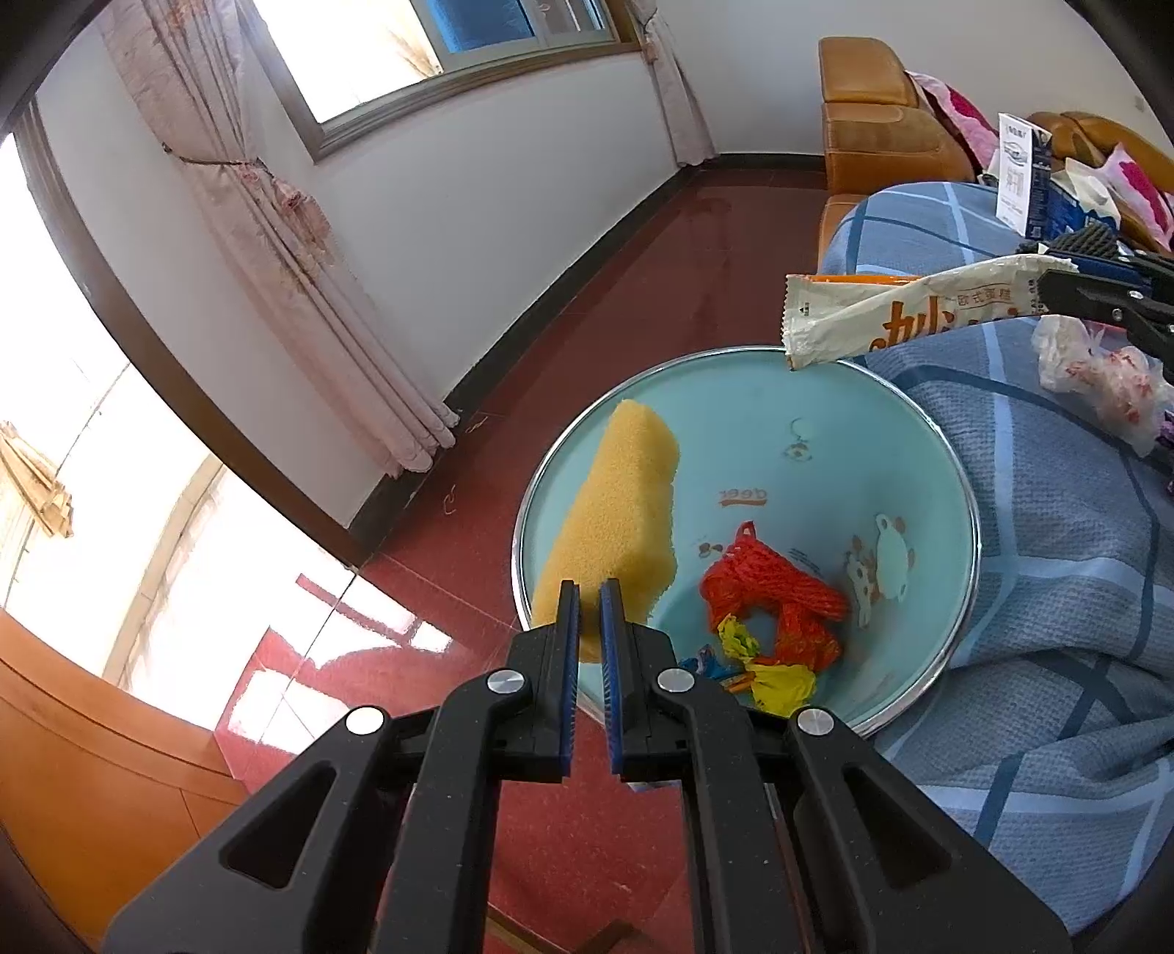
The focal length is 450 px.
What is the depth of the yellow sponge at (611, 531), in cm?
14.2
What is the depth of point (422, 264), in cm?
104.8
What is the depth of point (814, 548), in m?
0.339
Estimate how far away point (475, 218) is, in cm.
114.6
